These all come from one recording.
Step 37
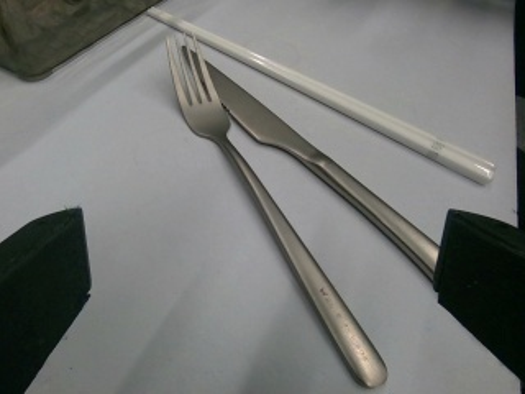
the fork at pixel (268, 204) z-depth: 17 cm.
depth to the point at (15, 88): 18 cm.
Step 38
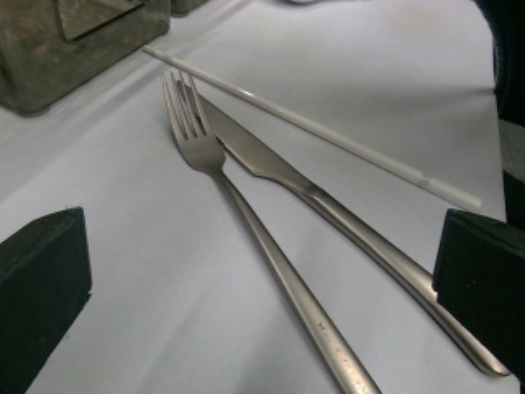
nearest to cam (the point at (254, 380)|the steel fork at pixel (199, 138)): The point at (254, 380).
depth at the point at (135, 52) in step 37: 22 cm.
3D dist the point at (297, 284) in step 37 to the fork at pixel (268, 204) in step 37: 4 cm.
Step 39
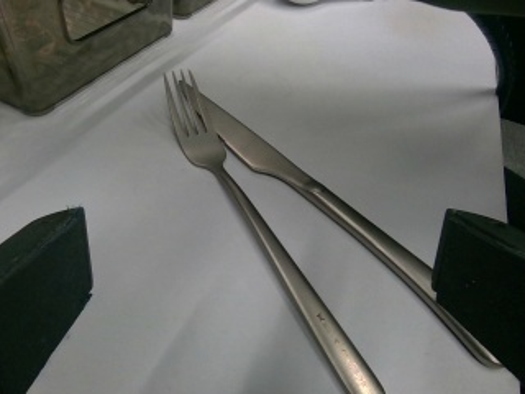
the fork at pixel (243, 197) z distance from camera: 18 cm.
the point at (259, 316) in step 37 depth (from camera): 14 cm.
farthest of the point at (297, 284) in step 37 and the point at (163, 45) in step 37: The point at (163, 45) in step 37.
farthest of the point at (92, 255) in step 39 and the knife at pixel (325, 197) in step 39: The knife at pixel (325, 197) in step 39.
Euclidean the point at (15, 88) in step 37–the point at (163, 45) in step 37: 10 cm.
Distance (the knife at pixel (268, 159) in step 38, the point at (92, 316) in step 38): 12 cm.
